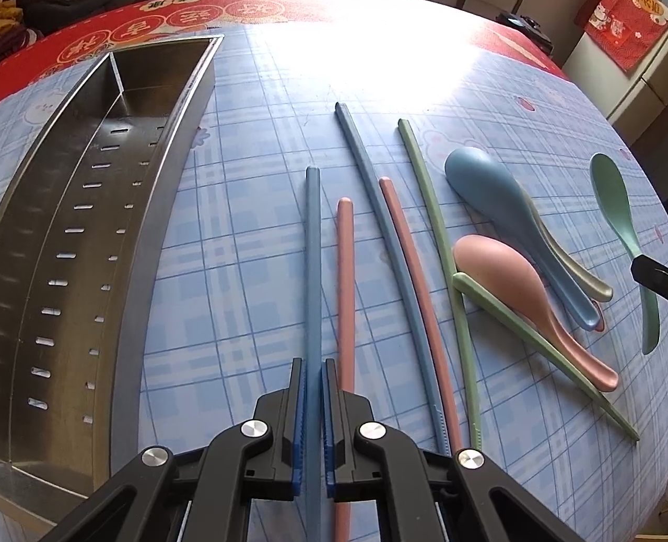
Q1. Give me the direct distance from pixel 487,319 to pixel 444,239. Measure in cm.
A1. 4.9 cm.

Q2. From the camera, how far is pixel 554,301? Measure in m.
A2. 0.172 m.

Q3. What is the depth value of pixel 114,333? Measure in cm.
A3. 8.4 cm.

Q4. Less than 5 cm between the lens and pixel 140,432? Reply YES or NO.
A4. NO.

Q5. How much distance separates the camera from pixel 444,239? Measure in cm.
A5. 16.6 cm.

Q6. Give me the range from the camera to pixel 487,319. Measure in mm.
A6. 156 mm.

